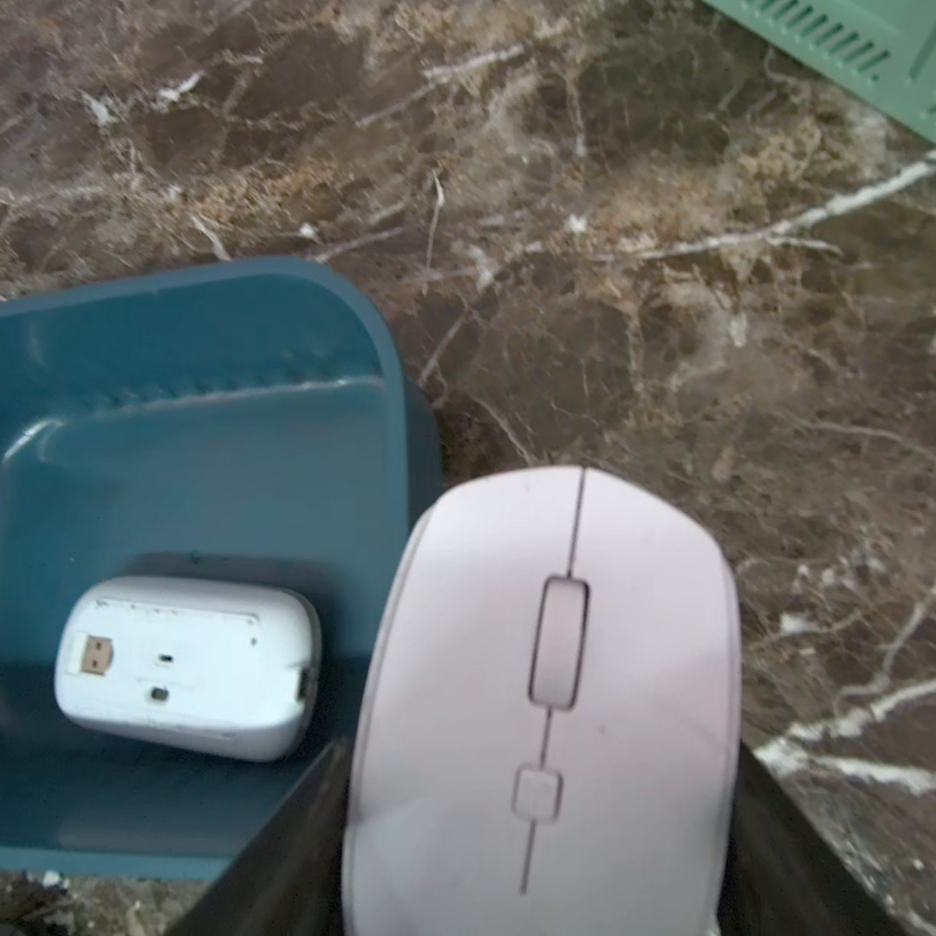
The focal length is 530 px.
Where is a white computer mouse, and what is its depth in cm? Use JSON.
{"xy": [548, 749], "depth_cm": 7.3}
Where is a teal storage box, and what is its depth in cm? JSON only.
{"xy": [174, 423], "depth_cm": 23.9}
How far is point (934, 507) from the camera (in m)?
0.177
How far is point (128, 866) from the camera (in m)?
0.145
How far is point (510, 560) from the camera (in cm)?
7.9
